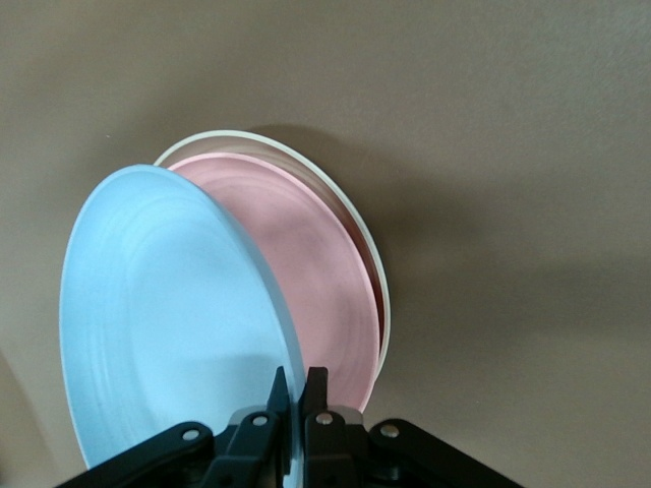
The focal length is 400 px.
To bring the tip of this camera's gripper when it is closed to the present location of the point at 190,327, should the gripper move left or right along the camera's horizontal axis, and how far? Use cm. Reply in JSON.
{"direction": "left", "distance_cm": 6.3}

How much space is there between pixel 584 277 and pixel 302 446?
14.3 centimetres

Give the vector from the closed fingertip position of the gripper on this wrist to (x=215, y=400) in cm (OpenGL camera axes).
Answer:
(-4.9, -2.2, -4.4)

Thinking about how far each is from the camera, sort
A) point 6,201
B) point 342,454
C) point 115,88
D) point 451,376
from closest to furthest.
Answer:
point 342,454 → point 451,376 → point 115,88 → point 6,201

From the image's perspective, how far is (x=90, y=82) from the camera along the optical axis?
0.285 m

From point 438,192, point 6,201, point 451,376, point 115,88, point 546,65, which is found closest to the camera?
point 546,65

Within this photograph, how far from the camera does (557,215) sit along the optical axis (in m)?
0.174

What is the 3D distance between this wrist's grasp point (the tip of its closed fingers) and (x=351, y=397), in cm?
6.4

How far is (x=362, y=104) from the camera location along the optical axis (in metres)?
0.201

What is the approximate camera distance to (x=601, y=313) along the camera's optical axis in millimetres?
176

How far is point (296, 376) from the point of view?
13.8 centimetres

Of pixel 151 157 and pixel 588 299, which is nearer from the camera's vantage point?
pixel 588 299

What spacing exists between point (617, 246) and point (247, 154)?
0.190 meters

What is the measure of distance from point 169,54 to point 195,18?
30 mm

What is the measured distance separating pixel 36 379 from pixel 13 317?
0.248 feet

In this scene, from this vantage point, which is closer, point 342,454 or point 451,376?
point 342,454

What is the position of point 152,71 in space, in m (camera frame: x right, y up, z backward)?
(-0.116, 0.114, -0.256)

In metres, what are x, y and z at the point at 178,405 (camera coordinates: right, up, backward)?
(-0.085, -0.090, -0.221)

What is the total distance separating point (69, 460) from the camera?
1.497ft

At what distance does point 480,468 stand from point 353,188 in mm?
149

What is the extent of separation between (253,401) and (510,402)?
0.133 metres

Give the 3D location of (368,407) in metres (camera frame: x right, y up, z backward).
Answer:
(0.025, -0.101, -0.246)

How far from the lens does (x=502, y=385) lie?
20.5 centimetres

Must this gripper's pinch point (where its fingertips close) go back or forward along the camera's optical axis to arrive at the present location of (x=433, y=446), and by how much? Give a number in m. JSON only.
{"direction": "back", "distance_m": 0.062}

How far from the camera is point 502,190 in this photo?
181 mm

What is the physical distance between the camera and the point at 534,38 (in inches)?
6.33

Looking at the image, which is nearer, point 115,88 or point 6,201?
point 115,88
